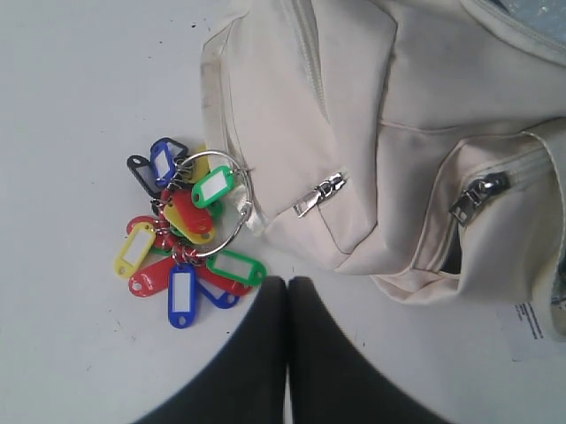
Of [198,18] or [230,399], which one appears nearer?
[230,399]

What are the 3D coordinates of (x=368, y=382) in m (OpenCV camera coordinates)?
(0.014, 0.030, 0.070)

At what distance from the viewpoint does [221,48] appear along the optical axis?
0.39 meters

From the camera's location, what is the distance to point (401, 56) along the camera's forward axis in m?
0.18

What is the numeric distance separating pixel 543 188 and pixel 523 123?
34mm

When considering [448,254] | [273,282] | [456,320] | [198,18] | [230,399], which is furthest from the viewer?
[198,18]

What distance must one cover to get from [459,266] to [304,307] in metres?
0.18

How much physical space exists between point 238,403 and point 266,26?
12.15 inches

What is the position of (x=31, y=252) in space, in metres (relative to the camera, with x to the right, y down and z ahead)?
(-0.203, 0.049, 0.356)

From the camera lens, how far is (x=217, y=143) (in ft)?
1.15

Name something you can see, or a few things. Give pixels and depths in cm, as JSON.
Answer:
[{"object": "small printed paper label", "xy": [530, 326], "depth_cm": 31.2}, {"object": "duffel bag", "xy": [354, 115], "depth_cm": 19.3}, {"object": "key tags", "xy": [181, 238], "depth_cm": 33.8}]

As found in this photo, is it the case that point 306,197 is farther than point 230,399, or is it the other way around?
point 306,197

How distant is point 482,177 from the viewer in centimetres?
19.6

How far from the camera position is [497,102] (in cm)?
18.3

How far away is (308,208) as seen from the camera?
288 millimetres

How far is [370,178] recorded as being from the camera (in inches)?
8.28

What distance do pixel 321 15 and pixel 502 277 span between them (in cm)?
16.5

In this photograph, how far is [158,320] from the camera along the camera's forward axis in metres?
0.33
